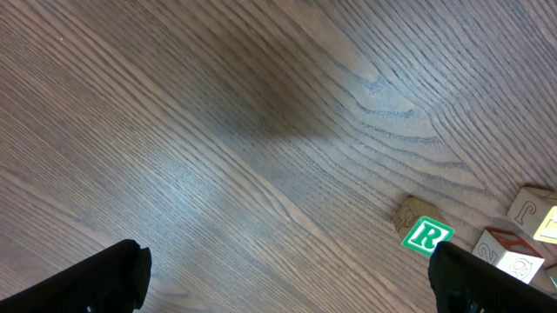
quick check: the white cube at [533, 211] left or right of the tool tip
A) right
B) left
A
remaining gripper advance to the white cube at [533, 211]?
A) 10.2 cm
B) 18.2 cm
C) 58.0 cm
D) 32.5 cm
A
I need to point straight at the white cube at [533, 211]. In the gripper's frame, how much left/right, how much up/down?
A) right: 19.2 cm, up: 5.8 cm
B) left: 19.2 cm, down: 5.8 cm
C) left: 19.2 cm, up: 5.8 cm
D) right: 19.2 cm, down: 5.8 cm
D
